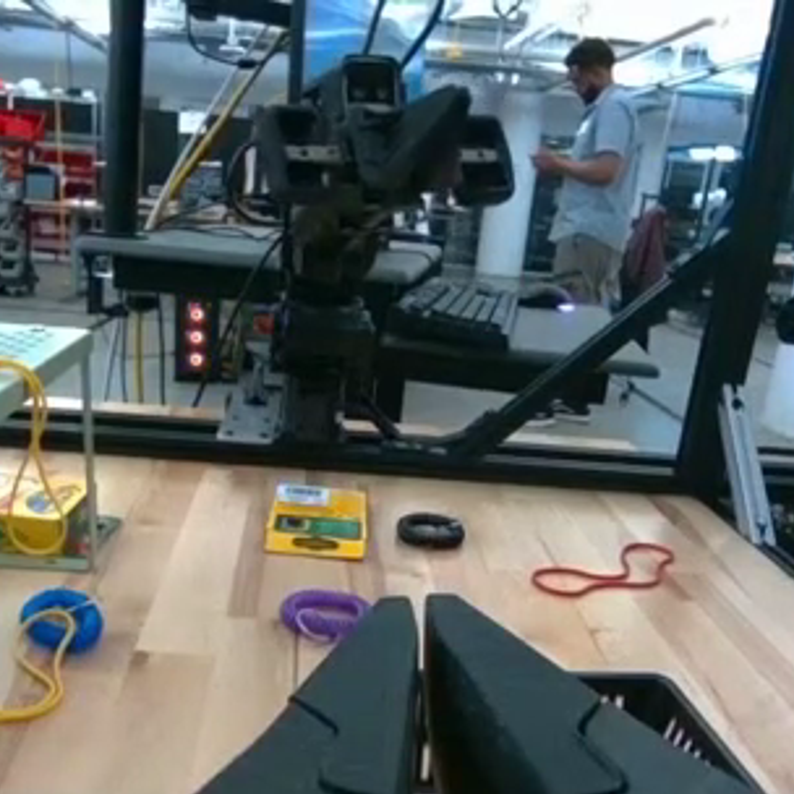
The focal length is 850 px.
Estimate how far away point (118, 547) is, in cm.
58.6
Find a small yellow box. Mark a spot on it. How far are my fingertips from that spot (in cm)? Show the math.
Where the fingertips would meet: at (422, 626), depth: about 11.0 cm
Small yellow box: at (317, 523), depth: about 64.0 cm
Ahead = object depth - fingertip depth = 64.0 - 11.0 = 53.0 cm
Right of the fingertips: about -3.1 cm
Down from the fingertips: about 1.5 cm
Straight-line distance = sqrt(ahead^2 + right^2 + down^2) = sqrt(53.0^2 + (-3.1)^2 + 1.5^2) = 53.1 cm
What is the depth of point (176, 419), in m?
0.828
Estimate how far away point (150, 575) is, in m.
0.546
